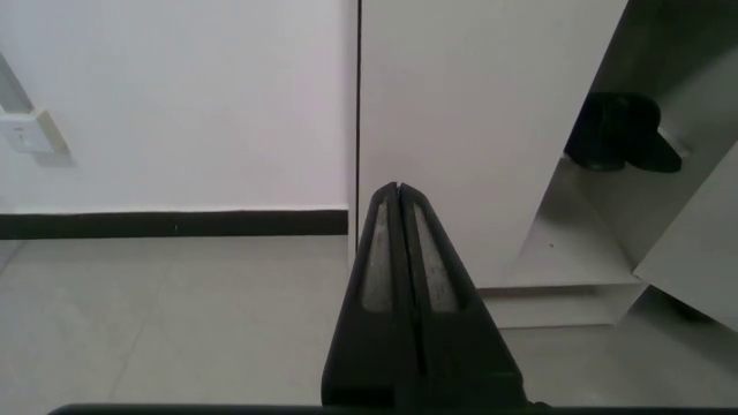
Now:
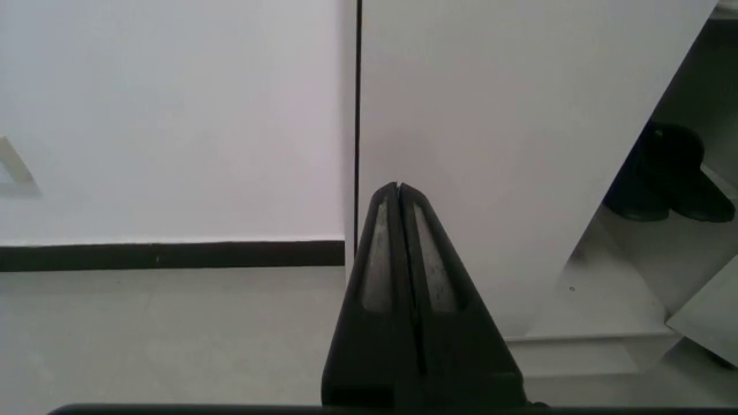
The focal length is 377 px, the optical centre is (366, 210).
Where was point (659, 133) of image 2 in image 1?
[622, 101]
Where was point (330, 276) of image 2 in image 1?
[335, 244]
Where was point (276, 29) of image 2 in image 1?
[288, 12]
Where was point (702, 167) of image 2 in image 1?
[659, 130]
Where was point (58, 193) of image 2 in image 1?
[90, 163]
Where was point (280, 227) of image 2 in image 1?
[289, 197]
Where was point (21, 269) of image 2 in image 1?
[52, 237]
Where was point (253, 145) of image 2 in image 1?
[266, 118]
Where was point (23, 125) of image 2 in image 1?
[63, 99]
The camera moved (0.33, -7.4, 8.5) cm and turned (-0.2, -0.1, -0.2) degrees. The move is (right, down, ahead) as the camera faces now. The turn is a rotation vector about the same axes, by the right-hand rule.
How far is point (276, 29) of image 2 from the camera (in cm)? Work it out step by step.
In image 1: (288, 12)
Lens distortion: small
Corrected for the turn = (288, 12) rotated by (0.2, 0.1, 0.2) degrees = (289, 10)
Shift in y = 10 - 29 = -19 px
Pixels from centre = 10 - 210 = -200 px
Depth = (focal length * move down - pixels from centre * move ahead) / shift = (377 * (-7.4) - (-200) * 8.5) / (-19) = (-2789.8 - (-1700)) / (-19) = -1089.8 / (-19) = 57.4 cm
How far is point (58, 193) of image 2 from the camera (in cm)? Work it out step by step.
In image 1: (90, 163)
Lens distortion: small
Corrected for the turn = (90, 163) rotated by (0.2, 0.1, 0.2) degrees = (91, 161)
Shift in x = 91 - 58 = 33 px
Pixels from centre = 91 - 366 = -275 px
Depth = (focal length * move right - pixels from centre * move ahead) / shift = (377 * 0.33 - (-275) * 8.5) / 33 = (124.41 - (-2337.5)) / 33 = 2461.91 / 33 = 74.6 cm
